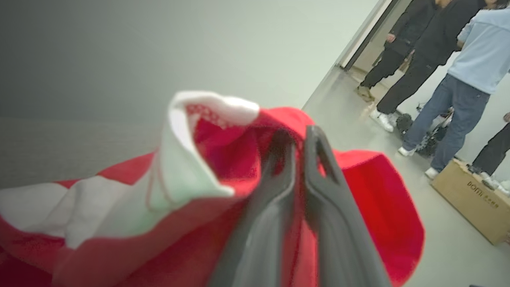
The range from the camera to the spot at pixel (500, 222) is 245 centimetres.
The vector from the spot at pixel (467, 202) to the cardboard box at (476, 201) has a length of 7 centimetres.
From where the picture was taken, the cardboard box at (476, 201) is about 254 centimetres away.
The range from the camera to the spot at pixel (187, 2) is 69 centimetres.
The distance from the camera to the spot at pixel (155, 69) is 78 centimetres.
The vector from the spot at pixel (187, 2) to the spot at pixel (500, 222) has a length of 294 centimetres.
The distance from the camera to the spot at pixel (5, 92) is 63 centimetres.
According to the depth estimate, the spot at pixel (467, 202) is 258 centimetres from the camera.
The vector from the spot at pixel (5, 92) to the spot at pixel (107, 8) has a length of 25 centimetres.
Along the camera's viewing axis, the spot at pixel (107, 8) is 62 centimetres out.
